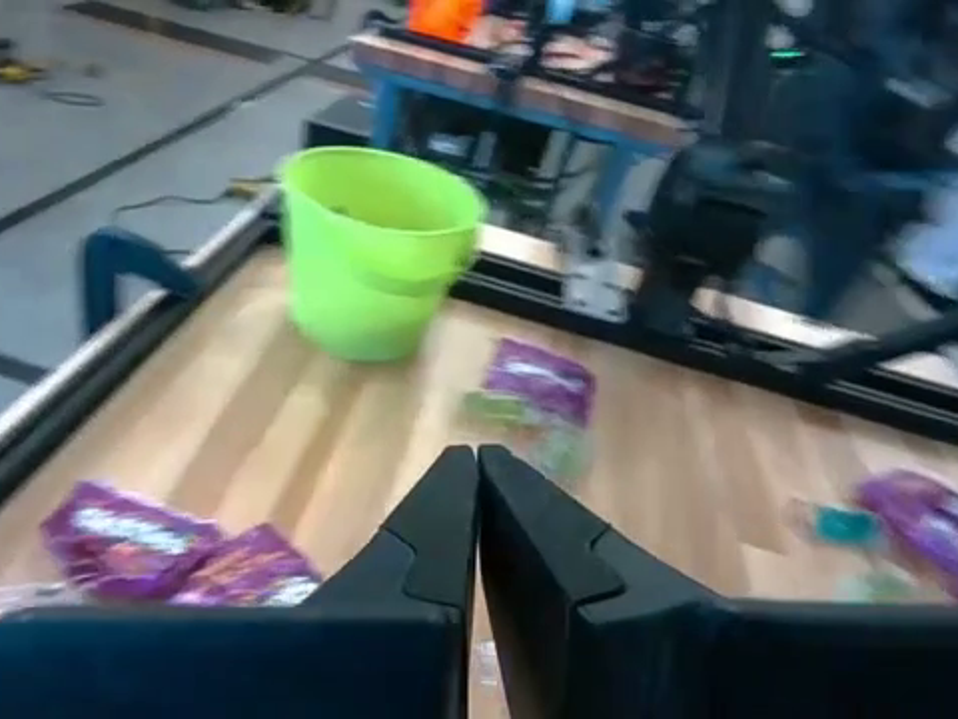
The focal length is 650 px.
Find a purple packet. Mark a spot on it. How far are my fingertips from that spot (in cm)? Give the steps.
Where the fingertips would meet: at (481, 478), depth ≈ 11.0 cm
Purple packet: at (533, 376), depth ≈ 50.6 cm
Forward = object depth - fingertip depth = 50.6 - 11.0 = 39.6 cm
Right of the fingertips ≈ 7.8 cm
Down from the fingertips ≈ -1.0 cm
Straight-line distance = √(forward² + right² + down²) = √(39.6² + 7.8² + (-1.0)²) = 40.4 cm
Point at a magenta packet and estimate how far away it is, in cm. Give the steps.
Location: (126, 548)
Opposite edges: (45, 522), (191, 571)
Span in pixels = √((191 - 45)² + (571 - 522)²) = 154 px
Actual span ≈ 7.4 cm
Distance from the camera = focal length × actual span / span in pixels = 650 × 7.4 / 154 = 31.2 cm
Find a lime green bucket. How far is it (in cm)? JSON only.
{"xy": [348, 198], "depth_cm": 53.0}
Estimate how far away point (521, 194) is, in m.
2.794
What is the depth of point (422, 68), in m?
1.478
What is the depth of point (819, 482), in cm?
48.2
